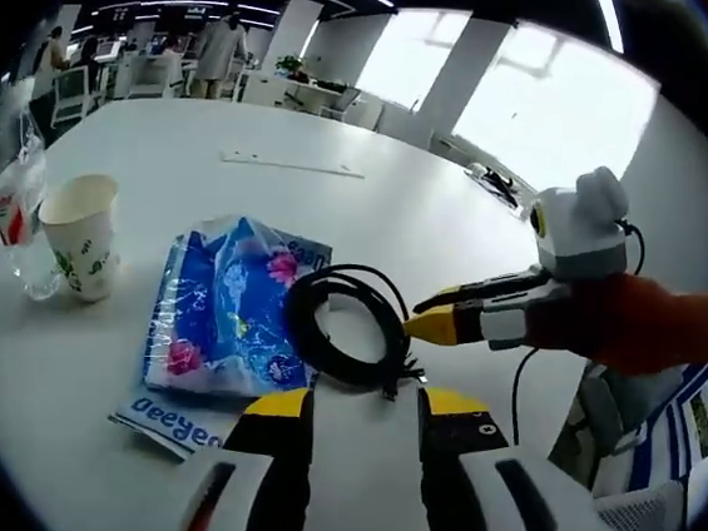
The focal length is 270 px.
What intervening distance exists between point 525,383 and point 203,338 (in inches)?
13.16

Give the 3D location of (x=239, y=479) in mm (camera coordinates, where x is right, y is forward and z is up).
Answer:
(-30, 46, -54)

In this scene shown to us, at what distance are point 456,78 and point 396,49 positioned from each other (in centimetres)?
148.2

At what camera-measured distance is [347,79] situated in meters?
3.874

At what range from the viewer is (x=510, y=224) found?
2.774 feet

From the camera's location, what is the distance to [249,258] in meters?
0.205

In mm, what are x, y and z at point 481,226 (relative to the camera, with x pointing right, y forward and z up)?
(335, 632, 106)

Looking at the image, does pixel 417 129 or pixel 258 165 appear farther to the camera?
pixel 417 129

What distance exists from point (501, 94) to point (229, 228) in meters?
3.012

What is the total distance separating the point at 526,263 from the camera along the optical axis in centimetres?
58.6

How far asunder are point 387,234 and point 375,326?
0.178 meters

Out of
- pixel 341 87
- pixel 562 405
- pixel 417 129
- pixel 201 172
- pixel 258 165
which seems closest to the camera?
pixel 562 405

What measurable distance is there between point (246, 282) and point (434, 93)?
135.48 inches

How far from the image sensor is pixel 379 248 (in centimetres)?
34.1

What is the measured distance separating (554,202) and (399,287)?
191mm

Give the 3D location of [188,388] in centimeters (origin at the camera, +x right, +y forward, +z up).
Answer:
(-9.4, 11.5, -6.7)

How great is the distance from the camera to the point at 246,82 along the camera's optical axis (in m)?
2.275

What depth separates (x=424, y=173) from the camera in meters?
0.811

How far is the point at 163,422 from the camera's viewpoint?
93 mm

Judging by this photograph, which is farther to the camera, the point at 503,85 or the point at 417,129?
the point at 503,85

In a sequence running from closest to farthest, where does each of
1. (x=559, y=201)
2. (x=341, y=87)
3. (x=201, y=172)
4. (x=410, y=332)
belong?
(x=559, y=201)
(x=410, y=332)
(x=201, y=172)
(x=341, y=87)

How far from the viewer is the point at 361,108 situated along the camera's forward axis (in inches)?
123.36

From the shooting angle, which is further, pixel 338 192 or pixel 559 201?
pixel 338 192
